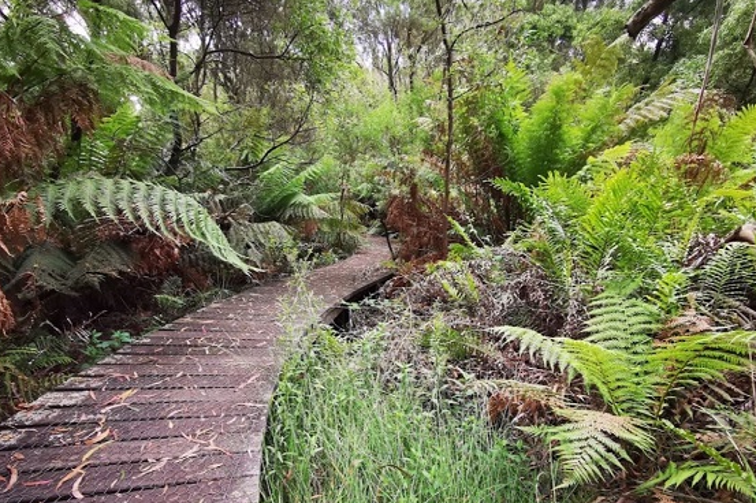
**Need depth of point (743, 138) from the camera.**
301.5 centimetres

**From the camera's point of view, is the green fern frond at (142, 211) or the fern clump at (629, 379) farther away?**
The green fern frond

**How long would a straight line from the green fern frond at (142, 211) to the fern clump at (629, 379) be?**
241.9 centimetres

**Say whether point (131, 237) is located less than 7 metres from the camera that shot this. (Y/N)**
Y

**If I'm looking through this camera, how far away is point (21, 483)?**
160.0 centimetres

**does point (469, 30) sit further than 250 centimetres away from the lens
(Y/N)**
Y

